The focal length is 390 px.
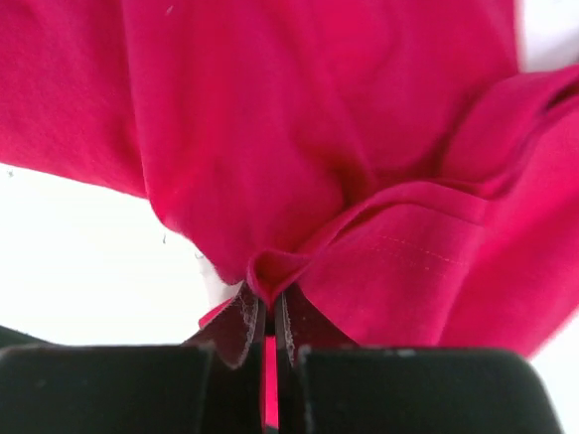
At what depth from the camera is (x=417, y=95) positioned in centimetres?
18.0

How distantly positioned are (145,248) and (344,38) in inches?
5.36

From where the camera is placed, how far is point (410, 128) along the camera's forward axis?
0.591 ft

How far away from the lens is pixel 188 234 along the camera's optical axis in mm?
164

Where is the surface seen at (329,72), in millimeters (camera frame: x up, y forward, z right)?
(63, 170, 17)

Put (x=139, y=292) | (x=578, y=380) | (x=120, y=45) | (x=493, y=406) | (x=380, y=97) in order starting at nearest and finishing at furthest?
(x=493, y=406), (x=120, y=45), (x=380, y=97), (x=139, y=292), (x=578, y=380)

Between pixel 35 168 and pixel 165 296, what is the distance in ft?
0.28

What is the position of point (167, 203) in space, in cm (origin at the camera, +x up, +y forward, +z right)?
(0.6, 16.2, -5.2)

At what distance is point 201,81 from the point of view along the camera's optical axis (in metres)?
0.16

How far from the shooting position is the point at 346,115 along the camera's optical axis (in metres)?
0.17

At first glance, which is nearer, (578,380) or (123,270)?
(123,270)

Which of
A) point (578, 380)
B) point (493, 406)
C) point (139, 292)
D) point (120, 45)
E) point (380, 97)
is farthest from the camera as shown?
point (578, 380)

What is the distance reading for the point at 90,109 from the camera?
0.16 meters

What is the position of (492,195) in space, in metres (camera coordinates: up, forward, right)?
(0.009, 0.160, 0.082)

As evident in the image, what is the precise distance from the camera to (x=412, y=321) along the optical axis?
0.16 metres

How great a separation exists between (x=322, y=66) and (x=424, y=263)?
0.09 meters

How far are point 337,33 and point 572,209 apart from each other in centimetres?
13.6

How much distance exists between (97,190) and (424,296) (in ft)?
0.51

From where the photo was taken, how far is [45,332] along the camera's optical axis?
0.639ft

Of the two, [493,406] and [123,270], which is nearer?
[493,406]

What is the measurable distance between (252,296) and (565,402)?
0.944ft

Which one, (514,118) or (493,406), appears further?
(514,118)

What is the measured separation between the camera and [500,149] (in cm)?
16.1
